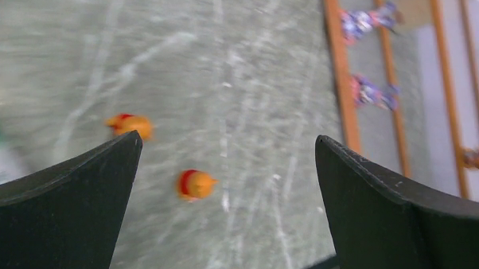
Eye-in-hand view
<question>If we only count the gripper's forward direction, how far is the small orange bear toy located at <194, 185> from the fingertips? Reply in plain English.</question>
<answer>Ignoring sideways offset, the small orange bear toy located at <194, 185> is ahead of the fingertips along the gripper's axis by 0.048 meters.</answer>
<question>How far do the fingertips need to slide left or right to match up with the small orange bear toy located at <194, 185>? Reply in plain English.</question>
<answer>To line the gripper up with the small orange bear toy located at <194, 185>, it needs to move 0.037 meters left.</answer>
